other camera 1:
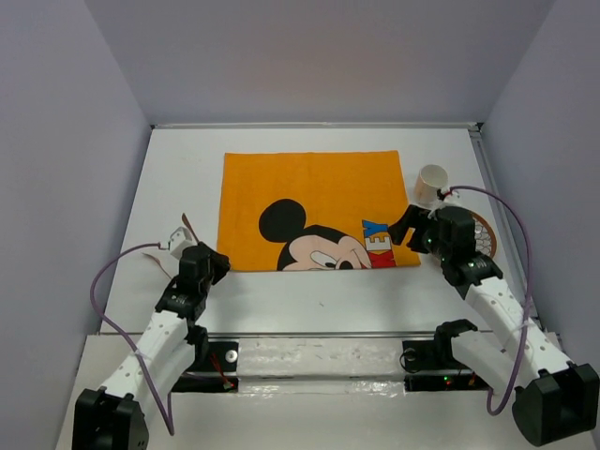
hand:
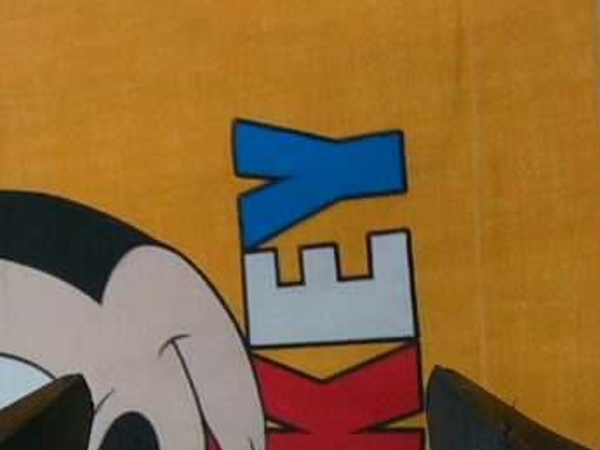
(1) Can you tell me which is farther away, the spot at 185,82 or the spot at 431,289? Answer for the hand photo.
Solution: The spot at 185,82
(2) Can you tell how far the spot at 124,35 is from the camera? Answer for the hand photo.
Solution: About 13.1 inches
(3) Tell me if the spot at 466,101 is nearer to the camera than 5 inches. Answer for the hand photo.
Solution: No
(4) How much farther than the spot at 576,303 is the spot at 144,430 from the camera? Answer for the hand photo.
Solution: About 2.4 inches
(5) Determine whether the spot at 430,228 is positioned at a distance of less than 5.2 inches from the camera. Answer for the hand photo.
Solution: No
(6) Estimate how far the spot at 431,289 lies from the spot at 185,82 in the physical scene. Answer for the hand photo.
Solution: About 5.7 inches
